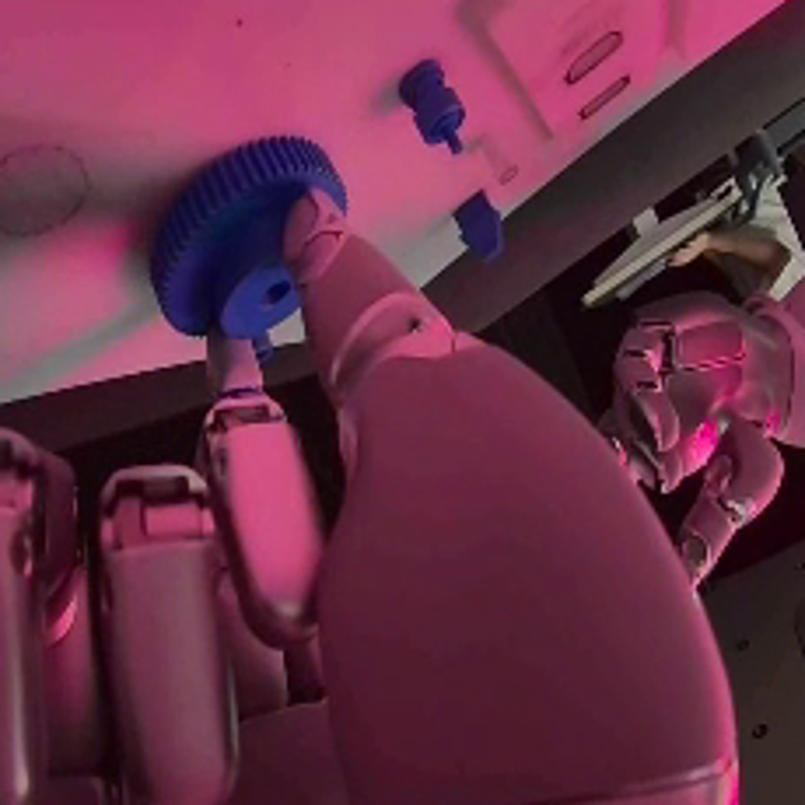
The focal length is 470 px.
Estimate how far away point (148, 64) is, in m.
0.07
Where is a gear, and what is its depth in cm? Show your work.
Location: (250, 239)
Edge pixels: (189, 335), (292, 136)
Size in the image = sqrt((292 - 189)**2 + (335 - 136)**2) = 224 px
True size ~ 5.7 cm
Depth = focal length * true size / size in the image = 470 * 5.7 / 224 = 12.0 cm
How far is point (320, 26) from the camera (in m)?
0.09
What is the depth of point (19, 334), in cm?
11.7
